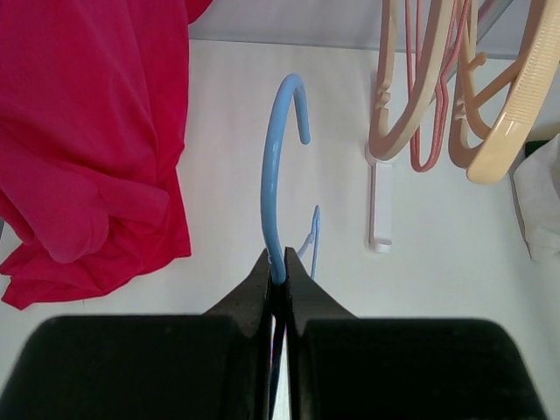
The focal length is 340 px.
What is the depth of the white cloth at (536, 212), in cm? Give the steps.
Physical size: about 19.8 cm
Edge pixels: (536, 150), (536, 260)
Size in pixels = 260 - 150 = 110 px
Depth = focal length * physical size / size in pixels = 340 * 19.8 / 110 = 61.2 cm
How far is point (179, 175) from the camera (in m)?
0.567
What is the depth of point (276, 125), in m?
0.093
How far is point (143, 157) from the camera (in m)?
0.462
